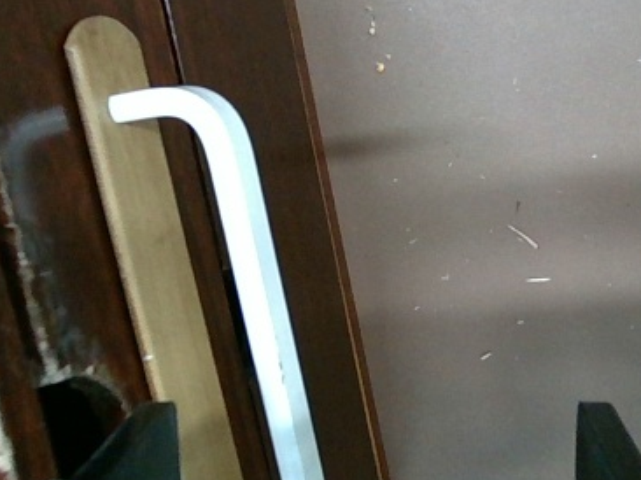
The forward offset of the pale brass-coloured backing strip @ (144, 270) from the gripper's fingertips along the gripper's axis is 0.8 cm.
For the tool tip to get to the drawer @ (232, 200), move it 3.7 cm to the left, 5.4 cm up and 1.2 cm forward.
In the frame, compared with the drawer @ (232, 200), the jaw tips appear lower.
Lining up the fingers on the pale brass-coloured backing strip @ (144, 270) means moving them 5.9 cm to the left and 3.7 cm up.
